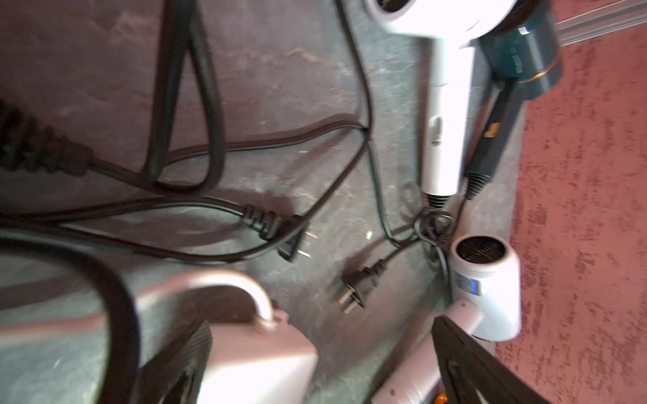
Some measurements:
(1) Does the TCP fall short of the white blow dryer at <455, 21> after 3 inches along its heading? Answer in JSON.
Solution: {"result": true}
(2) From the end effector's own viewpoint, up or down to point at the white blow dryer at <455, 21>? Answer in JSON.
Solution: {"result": "up"}
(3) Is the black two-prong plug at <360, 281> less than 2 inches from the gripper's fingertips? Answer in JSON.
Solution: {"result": false}
